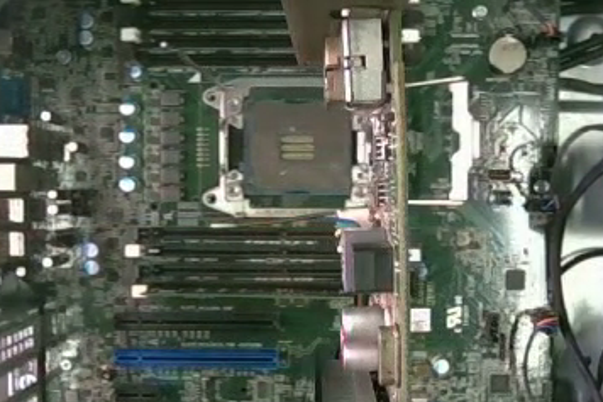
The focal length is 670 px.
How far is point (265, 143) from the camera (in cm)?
36.4
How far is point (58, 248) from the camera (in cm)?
36.9
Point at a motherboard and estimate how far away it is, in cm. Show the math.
Location: (200, 211)
Edge pixels: (32, 257), (547, 216)
Span in the image = sqrt((547 - 32)^2 + (257 - 216)^2) = 517 px
Actual span ≈ 28.6 cm
Distance = focal length * actual span / span in the image = 670 * 28.6 / 517 = 37.1 cm
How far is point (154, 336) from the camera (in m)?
0.372
